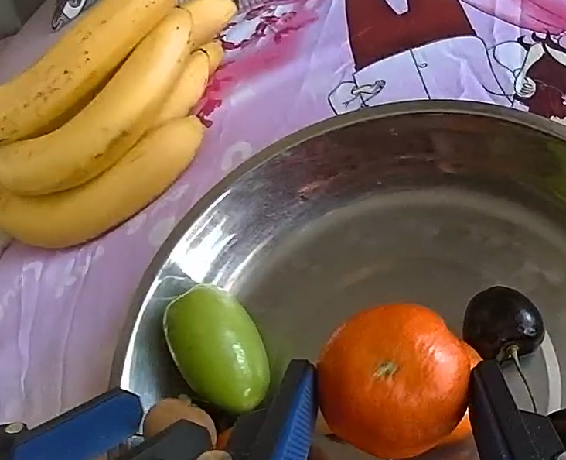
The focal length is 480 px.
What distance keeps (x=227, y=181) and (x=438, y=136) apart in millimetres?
96

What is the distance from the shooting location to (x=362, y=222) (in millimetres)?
214

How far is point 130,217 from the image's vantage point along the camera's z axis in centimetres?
29.4

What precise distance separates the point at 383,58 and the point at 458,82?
0.182 ft

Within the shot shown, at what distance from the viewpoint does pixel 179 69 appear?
0.921 feet

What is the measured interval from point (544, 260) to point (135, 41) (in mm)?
253

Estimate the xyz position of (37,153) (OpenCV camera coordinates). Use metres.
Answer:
(-0.154, -0.047, 0.264)

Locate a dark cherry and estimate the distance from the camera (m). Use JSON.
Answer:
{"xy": [502, 316], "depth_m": 0.145}

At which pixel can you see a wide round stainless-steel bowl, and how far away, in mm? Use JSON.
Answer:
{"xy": [533, 197], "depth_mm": 177}

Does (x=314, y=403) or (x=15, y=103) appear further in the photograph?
(x=15, y=103)

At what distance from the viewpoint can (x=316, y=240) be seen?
0.718 ft

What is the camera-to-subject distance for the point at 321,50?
304 mm

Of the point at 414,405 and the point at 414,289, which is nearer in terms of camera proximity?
the point at 414,405

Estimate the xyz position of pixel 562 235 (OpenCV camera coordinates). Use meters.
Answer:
(0.111, 0.001, 0.167)

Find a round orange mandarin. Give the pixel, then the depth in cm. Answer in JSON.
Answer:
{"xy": [391, 379], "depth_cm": 10.3}

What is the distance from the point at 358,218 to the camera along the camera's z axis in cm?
21.6

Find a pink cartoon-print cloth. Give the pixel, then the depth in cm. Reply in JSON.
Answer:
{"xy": [456, 27], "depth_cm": 27.2}

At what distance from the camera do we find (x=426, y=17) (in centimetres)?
28.8

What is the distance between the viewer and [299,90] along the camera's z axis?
0.290 meters

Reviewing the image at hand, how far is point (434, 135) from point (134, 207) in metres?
0.183

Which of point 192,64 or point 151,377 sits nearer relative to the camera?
point 151,377
